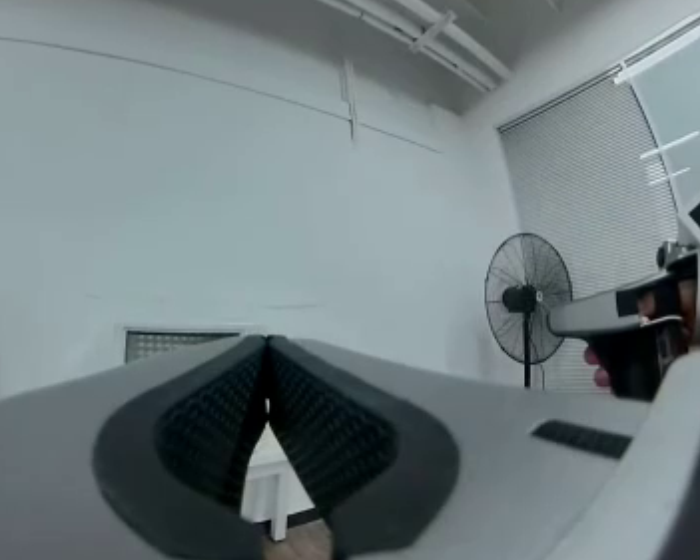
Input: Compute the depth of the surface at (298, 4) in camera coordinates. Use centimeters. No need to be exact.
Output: Roughly 154 centimeters.
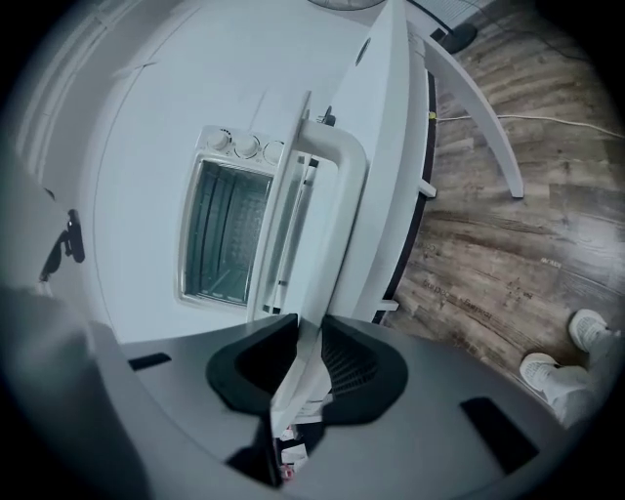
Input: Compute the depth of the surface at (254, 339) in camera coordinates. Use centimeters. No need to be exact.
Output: Roughly 6 centimeters.
